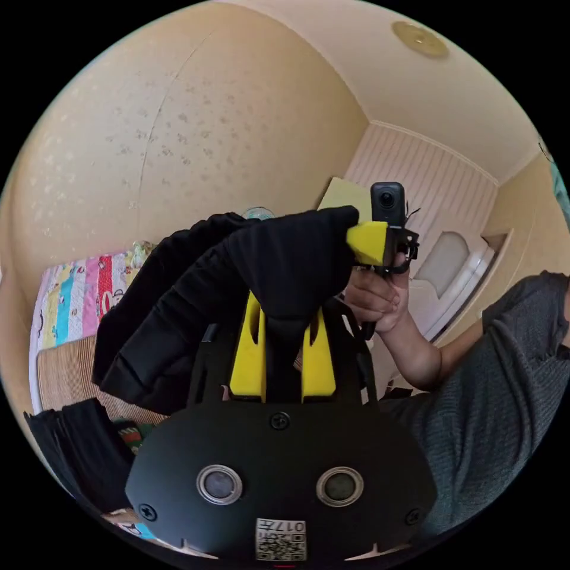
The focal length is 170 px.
Query: Please report the distance between the lens and the spot at pixel (x=361, y=200). A rough figure will do. Answer in a sentence.
Result: It's 7 feet away.
Query: what depth is the spot at pixel (x=347, y=186) at
A rough figure will do. Tell me briefly.
Result: Depth: 7 feet.
Query: Straight-line distance, the spot at pixel (x=414, y=299) to the spot at pixel (x=347, y=186)? A rough figure will do. Tell me briefly.
Result: Somewhere around 6 feet.
Query: Report the depth value at the spot at pixel (x=351, y=198). A rough figure will do. Answer in a sentence.
Result: I'd say 7 feet.
Query: Please tell me the depth of the spot at pixel (x=351, y=189) as seen from the camera. A rough figure will do. Tell me briefly.
Result: Roughly 7 feet from the viewpoint.
Query: Give me the range from the camera to the spot at pixel (x=414, y=299). A rough figure will do. Answer in a sentence.
Result: That's 7 feet.
